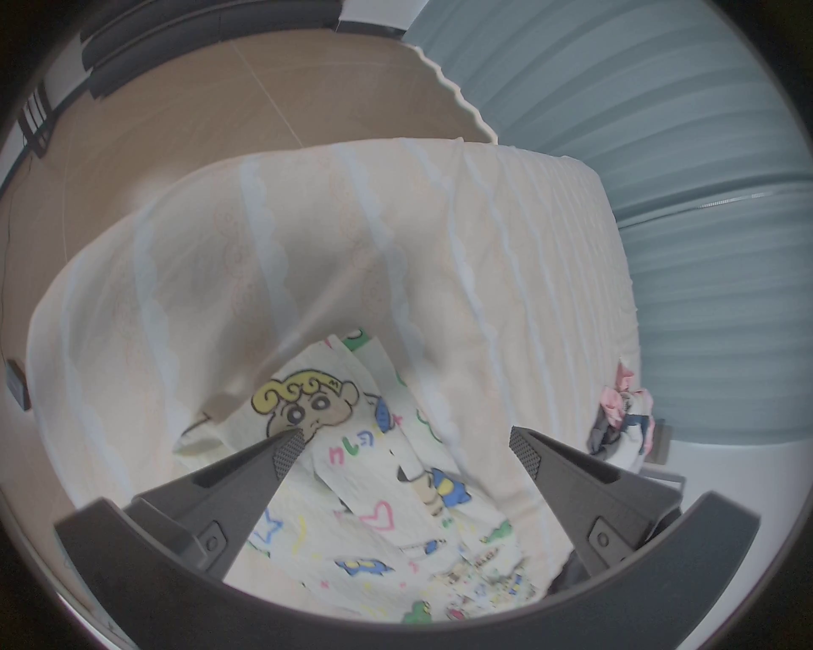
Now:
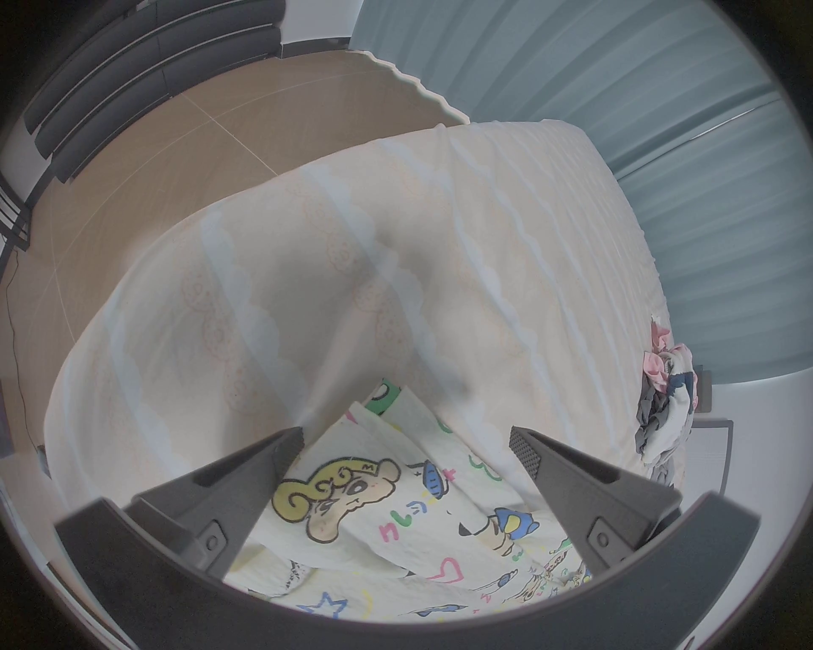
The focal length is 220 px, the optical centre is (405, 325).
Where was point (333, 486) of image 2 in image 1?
[301, 391]
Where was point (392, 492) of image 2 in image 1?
[348, 418]
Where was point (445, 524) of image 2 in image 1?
[386, 463]
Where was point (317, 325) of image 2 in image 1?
[318, 270]
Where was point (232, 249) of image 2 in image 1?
[264, 195]
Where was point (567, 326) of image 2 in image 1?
[528, 335]
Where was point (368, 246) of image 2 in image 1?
[373, 221]
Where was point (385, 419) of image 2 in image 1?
[354, 354]
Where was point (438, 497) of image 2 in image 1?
[384, 431]
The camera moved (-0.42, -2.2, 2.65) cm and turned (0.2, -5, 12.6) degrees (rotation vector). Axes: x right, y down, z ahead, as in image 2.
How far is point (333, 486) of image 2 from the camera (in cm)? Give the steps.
Match in image 1: (301, 391)
Lens distortion: too large to triangulate
Estimated depth ≈ 7.0 cm
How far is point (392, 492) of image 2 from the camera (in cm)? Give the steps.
Match in image 1: (348, 418)
Lens distortion: too large to triangulate
Estimated depth ≈ 8.2 cm
